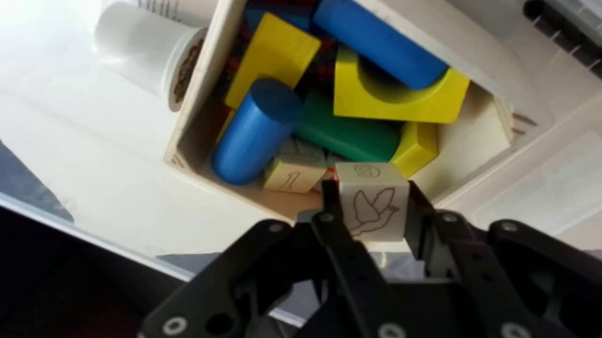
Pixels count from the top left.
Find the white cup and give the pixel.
column 132, row 47
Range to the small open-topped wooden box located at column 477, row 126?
The small open-topped wooden box located at column 477, row 126 has a depth from the camera of 16.5 cm.
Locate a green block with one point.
column 345, row 131
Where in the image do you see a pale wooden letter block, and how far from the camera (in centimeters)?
column 374, row 211, 15.0 cm
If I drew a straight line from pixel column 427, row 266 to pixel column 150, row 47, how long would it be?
The estimated distance from pixel column 150, row 47 to pixel column 427, row 266 is 16.0 cm.
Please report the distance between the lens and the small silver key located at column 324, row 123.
There isn't a small silver key in this view.
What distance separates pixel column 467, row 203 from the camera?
Measured from the camera, pixel column 467, row 203 is 25.5 cm away.
